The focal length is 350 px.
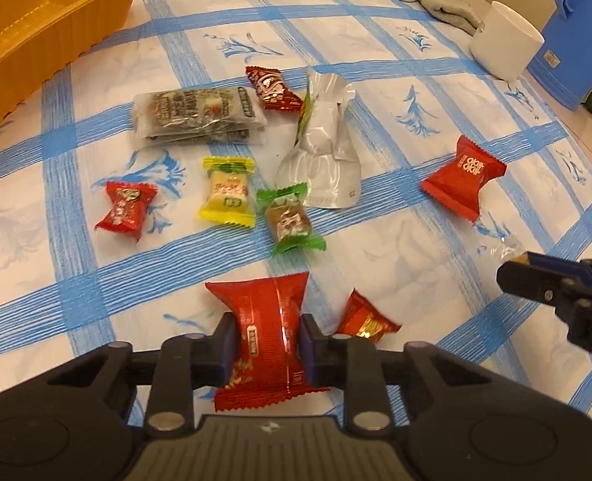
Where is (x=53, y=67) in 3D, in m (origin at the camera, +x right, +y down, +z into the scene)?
(-0.198, -0.144, 0.212)

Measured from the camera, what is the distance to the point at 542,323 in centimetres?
21.8

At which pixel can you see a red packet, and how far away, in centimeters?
(267, 338), 13.9 centimeters

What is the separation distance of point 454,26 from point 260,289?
0.50 m

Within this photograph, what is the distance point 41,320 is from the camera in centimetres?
14.8

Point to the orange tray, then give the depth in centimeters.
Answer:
(21, 47), 15.6 centimeters

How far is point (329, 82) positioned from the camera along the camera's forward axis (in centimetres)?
23.8

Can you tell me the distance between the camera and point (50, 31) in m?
0.17

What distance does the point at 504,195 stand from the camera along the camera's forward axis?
0.27 metres

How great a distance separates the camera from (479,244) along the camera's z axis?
9.20 inches

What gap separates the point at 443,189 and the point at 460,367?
0.18 metres

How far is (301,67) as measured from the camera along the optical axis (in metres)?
0.28

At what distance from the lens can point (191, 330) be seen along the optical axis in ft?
0.55

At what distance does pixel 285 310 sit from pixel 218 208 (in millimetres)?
76

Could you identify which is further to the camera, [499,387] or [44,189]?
[44,189]

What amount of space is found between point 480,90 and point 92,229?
40.4 centimetres

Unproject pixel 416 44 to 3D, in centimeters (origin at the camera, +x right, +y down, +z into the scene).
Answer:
(14.7, -23.0, 34.9)

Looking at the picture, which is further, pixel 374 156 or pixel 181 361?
pixel 374 156

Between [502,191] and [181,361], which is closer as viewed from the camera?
[181,361]
